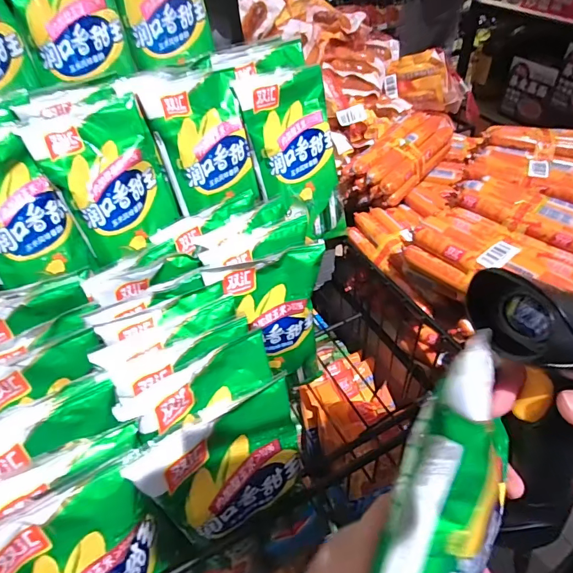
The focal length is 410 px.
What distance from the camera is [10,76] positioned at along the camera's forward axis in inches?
15.57

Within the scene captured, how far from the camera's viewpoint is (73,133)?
1.233 ft

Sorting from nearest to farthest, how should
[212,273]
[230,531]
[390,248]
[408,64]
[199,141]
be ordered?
1. [230,531]
2. [212,273]
3. [199,141]
4. [390,248]
5. [408,64]

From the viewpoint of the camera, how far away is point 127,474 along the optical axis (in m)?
0.233

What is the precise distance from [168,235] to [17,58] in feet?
0.733

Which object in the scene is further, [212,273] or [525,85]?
[525,85]

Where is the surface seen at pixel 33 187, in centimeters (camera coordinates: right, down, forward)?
(-23.0, -9.1, 37.3)

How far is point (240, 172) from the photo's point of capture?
1.462 feet

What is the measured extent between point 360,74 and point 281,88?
304mm

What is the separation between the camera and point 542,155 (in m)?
0.517

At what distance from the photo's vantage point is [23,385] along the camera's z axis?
0.313 m

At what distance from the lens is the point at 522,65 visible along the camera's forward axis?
1.758m

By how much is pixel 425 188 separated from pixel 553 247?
0.199 m

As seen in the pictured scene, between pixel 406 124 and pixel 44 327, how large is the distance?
0.501 m

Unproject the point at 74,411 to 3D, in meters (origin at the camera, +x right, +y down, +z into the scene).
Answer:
(-0.142, 0.084, 0.275)

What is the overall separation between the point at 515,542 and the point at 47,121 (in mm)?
487

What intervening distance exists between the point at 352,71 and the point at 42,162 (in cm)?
51.3

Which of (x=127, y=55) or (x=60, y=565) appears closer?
(x=60, y=565)

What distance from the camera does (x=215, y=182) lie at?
1.437 feet

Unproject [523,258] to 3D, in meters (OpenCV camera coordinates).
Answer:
(0.213, -0.025, 0.369)

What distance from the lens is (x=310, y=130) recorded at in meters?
0.459

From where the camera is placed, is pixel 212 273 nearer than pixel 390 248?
Yes

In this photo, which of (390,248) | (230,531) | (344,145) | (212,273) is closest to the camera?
(230,531)
